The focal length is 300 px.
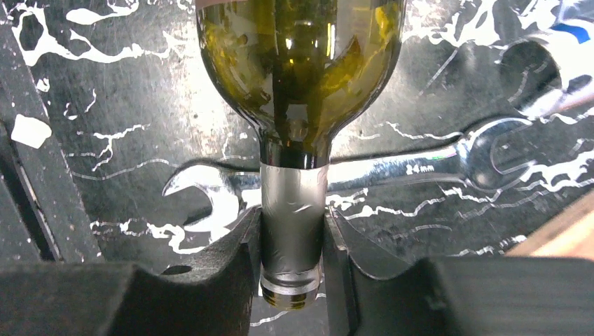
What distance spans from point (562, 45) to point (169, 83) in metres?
0.174

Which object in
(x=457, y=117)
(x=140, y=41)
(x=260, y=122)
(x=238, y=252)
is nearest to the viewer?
(x=238, y=252)

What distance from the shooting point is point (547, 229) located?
0.212 meters

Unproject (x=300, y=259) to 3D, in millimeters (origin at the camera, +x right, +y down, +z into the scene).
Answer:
(1, 36, 122)

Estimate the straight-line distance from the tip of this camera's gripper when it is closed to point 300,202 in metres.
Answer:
0.033

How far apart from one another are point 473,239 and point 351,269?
0.185 m

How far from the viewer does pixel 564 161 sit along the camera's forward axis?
0.650ft

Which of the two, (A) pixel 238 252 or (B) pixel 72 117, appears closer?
(A) pixel 238 252

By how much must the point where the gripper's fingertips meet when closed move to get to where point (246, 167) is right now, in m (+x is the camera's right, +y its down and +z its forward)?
(-0.028, -0.021, 0.034)

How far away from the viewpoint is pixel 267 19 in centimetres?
8.6

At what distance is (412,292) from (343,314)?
1.53 inches

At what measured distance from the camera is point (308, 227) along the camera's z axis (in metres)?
0.121

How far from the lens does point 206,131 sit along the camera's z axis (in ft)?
0.569

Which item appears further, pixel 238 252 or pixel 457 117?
pixel 457 117

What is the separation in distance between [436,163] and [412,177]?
17 millimetres

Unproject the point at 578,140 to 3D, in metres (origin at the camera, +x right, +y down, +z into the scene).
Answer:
(0.181, -0.020, 0.193)

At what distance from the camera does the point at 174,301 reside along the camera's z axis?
1.79 inches

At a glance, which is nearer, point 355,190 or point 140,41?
point 140,41

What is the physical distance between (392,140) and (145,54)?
146 mm

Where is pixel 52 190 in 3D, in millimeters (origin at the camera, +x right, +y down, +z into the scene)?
(-154, 12, 189)

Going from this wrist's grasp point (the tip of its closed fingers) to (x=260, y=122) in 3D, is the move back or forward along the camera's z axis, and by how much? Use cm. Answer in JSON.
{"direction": "back", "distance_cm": 4.2}

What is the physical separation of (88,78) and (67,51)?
0.59 inches

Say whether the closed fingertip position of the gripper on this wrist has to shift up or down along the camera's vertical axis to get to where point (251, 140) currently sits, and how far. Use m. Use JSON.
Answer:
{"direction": "up", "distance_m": 0.037}

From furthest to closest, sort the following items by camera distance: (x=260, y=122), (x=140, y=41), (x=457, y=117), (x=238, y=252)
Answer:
(x=457, y=117) → (x=140, y=41) → (x=260, y=122) → (x=238, y=252)

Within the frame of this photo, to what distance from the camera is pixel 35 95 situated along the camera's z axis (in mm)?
167

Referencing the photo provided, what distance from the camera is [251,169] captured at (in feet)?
0.602

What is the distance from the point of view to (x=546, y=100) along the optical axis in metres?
0.120
